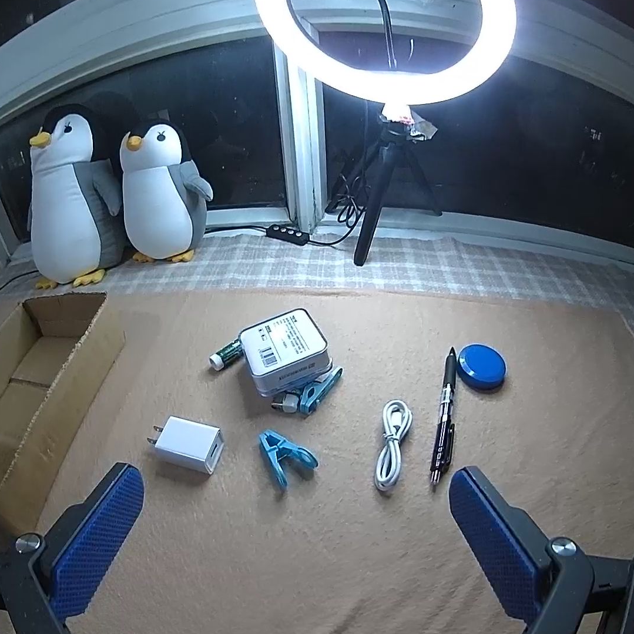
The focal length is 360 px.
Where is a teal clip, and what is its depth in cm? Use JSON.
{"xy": [278, 448], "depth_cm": 27.7}
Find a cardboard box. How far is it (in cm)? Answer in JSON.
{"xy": [10, 422], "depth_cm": 31.6}
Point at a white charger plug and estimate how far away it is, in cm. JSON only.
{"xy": [193, 446], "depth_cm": 27.0}
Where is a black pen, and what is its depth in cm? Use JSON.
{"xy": [441, 459], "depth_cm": 26.2}
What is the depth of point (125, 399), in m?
0.34
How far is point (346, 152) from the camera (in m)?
0.47
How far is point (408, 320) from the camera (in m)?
0.39
